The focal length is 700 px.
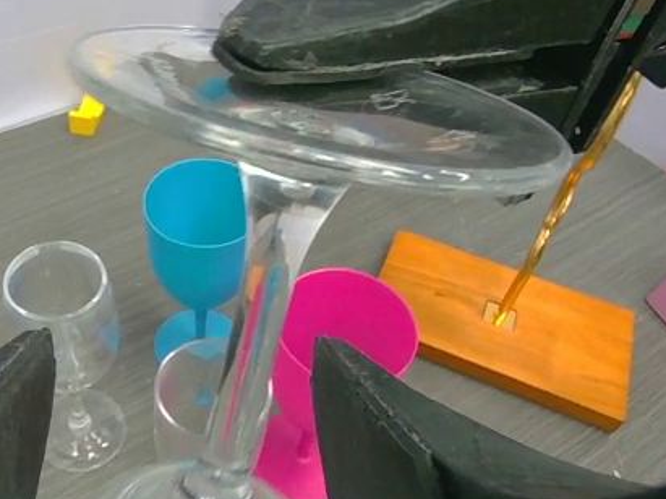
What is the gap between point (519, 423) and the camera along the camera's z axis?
1.920 ft

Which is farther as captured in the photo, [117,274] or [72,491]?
[117,274]

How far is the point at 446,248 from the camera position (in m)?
0.676

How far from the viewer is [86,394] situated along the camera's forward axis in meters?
0.520

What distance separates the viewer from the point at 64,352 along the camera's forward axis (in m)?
0.370

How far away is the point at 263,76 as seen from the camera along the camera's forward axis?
0.110 m

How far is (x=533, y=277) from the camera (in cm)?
66.9

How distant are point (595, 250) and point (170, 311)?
0.420 metres

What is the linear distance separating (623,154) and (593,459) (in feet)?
1.344

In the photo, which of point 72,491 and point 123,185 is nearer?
point 72,491

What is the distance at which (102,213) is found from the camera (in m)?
0.656

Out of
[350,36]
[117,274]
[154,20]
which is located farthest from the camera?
[154,20]

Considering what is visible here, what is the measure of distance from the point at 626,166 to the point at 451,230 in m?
0.248

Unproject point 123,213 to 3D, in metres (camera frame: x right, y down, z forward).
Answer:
(-0.204, -0.036, 0.661)

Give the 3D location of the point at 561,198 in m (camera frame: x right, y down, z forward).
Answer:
(0.160, -0.037, 0.547)

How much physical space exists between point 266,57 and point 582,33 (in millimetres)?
68

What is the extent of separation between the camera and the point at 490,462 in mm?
82

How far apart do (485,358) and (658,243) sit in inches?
10.83

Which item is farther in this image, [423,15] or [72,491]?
[72,491]

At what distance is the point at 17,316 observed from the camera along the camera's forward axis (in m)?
0.358

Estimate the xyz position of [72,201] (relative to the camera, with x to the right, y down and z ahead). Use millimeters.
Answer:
(-256, -48, 657)

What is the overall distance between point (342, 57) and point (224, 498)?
0.081m

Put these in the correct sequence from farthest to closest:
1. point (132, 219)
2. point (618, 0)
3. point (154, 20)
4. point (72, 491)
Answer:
point (154, 20), point (132, 219), point (72, 491), point (618, 0)
